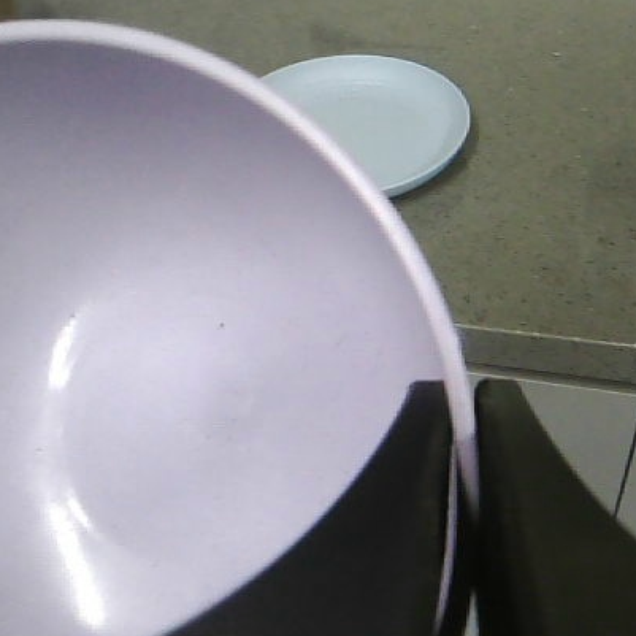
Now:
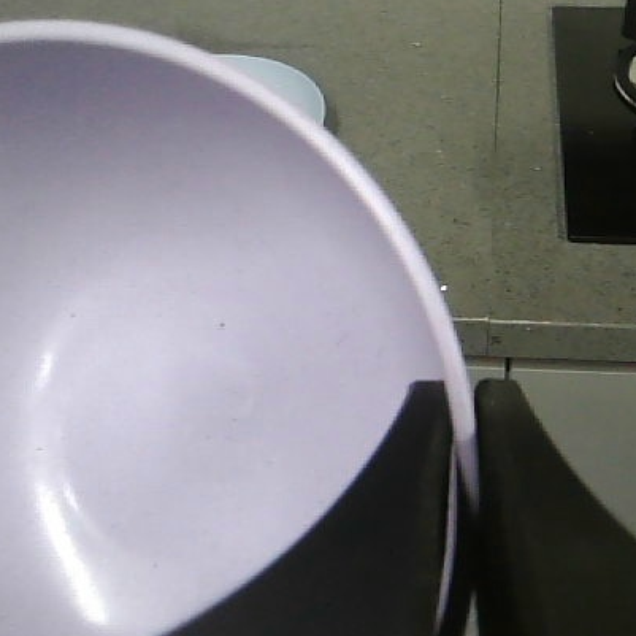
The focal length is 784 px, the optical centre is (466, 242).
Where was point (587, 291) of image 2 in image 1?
out of view
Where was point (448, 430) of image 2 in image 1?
on the gripper
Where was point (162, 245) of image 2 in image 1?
moved
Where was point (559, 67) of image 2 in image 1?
out of view
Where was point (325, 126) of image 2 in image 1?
[468, 132]
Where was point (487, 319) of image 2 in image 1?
out of view
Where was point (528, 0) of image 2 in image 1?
out of view
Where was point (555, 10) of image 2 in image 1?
out of view
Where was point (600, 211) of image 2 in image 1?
out of view
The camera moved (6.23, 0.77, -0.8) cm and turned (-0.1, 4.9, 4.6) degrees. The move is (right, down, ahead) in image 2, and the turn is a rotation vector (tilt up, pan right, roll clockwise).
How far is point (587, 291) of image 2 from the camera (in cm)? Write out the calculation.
Same point in image 1: out of view, so can't triangulate
Depth ≈ 58.7 cm
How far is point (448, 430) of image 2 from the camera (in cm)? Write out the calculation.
Same point in image 1: it moves with the camera, so can't triangulate
Depth ≈ 7.8 cm
